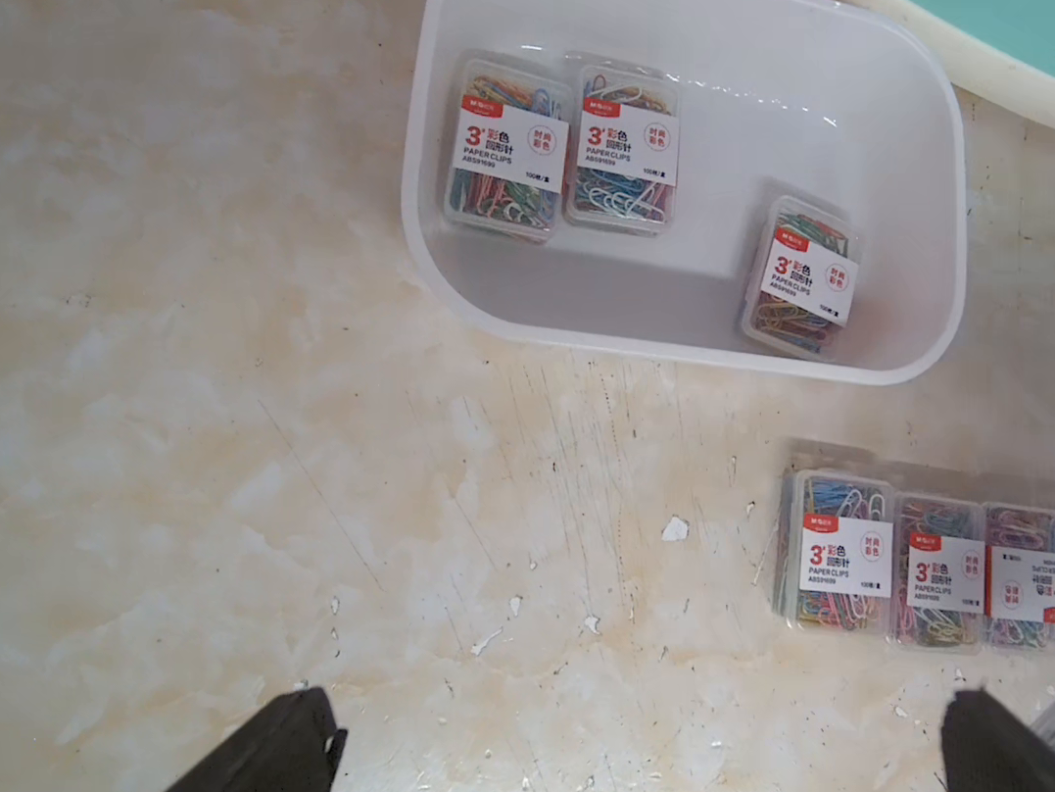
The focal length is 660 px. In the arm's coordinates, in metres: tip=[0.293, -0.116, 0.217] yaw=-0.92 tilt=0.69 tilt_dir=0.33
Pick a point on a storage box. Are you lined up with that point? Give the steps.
Storage box: pixel (952, 205)
Spot straight below the gripper: (503, 573)
Error right in the picture ≈ 0.193 m
Error up in the picture ≈ 0.154 m
Picture right, in the arm's axes = (cos(yaw), sin(yaw)) = (cos(-0.92), sin(-0.92)) = (0.606, -0.796)
Picture up, in the arm's axes = (-sin(yaw), cos(yaw)) = (0.796, 0.606)
Move = error right × picture right + error up × picture up = 0.193 × (0.606, -0.796) + 0.154 × (0.796, 0.606) = (0.240, -0.060) m
New position = tip + move = (0.293, -0.116) + (0.240, -0.060) = (0.533, -0.176) m
Length of the move = √(0.240² + (-0.060)²) = 0.247 m
Lined up (within 0.02 m)? 0.247 ≥ 0.02, so no
